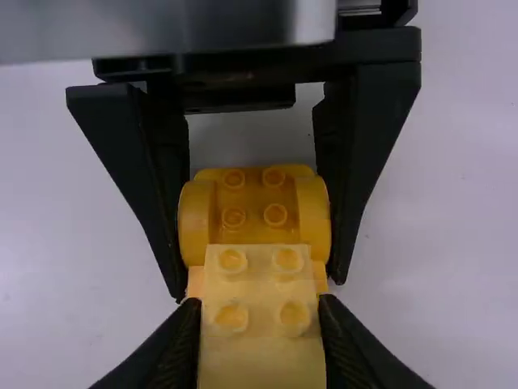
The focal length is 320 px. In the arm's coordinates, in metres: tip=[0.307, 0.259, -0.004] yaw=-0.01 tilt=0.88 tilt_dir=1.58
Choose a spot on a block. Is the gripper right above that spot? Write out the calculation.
Block: pixel (261, 340)
Spot straight below the gripper: (262, 314)
Offset right in the image ≈ 0.000 m
Offset up in the image ≈ -0.007 m
Image right, in the arm's axes = (cos(yaw), sin(yaw)) = (cos(-0.01), sin(-0.01)) = (1.000, -0.010)
Image up, in the arm's axes = (-sin(yaw), cos(yaw)) = (0.010, 1.000)
Move = offset right · image right + offset up · image up = 0.000 · (1.000, -0.010) + (-0.007) · (0.010, 1.000) = (0.000, -0.007) m
Target = tip + move = (0.307, 0.259) + (0.000, -0.007) = (0.307, 0.252) m
Length of the move = √(0.000² + (-0.007)²) = 0.007 m
Lined up (within 0.02 m)? 0.007 < 0.02, so yes
